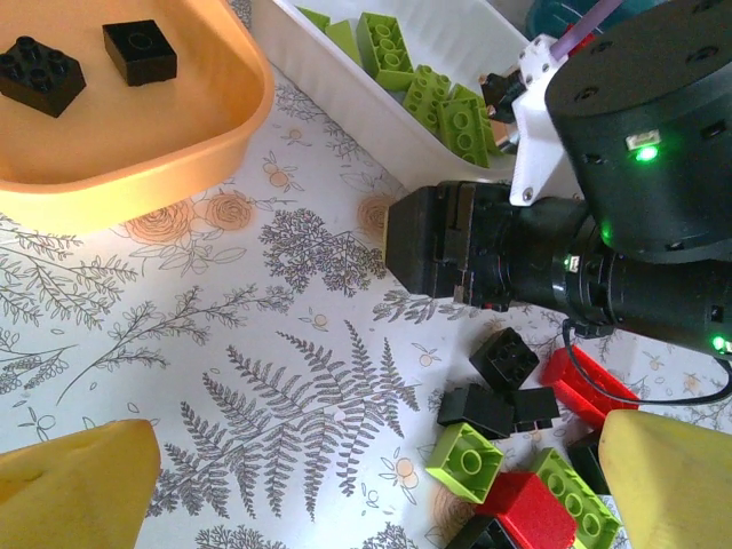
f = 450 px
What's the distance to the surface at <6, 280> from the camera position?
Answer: Depth: 225mm.
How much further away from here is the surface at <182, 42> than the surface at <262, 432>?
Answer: That's about 66mm.
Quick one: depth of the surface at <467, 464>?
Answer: 256mm.
